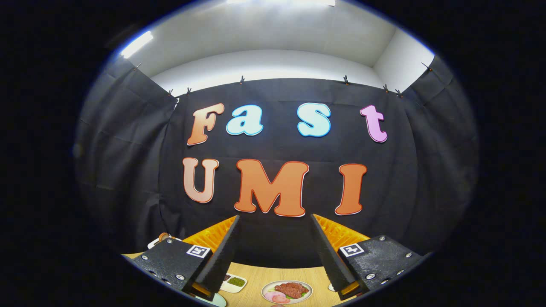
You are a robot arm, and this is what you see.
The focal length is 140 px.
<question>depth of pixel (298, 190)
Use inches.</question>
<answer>25.0 in</answer>
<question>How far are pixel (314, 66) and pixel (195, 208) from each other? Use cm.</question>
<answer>145.6 cm</answer>
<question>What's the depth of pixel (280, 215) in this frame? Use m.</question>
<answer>0.629 m</answer>
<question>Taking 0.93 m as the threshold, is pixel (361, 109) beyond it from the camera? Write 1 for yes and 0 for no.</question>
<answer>0</answer>
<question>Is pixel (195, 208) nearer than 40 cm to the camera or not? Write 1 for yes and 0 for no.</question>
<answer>0</answer>
